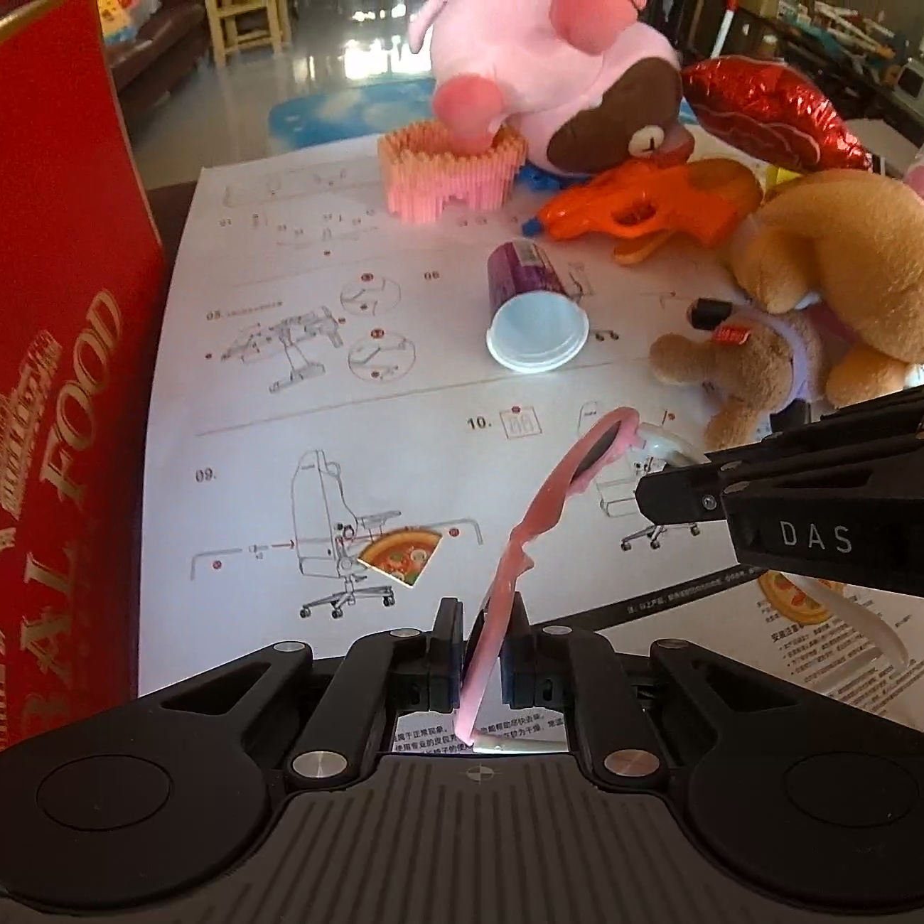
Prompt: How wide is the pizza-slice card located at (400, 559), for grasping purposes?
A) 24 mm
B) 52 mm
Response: A) 24 mm

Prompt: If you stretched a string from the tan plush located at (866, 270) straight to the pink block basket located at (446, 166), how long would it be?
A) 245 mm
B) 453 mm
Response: A) 245 mm

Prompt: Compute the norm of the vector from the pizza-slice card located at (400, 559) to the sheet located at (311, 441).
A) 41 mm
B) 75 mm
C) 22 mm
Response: B) 75 mm

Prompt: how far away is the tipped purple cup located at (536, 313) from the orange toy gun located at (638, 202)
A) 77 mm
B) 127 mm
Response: B) 127 mm

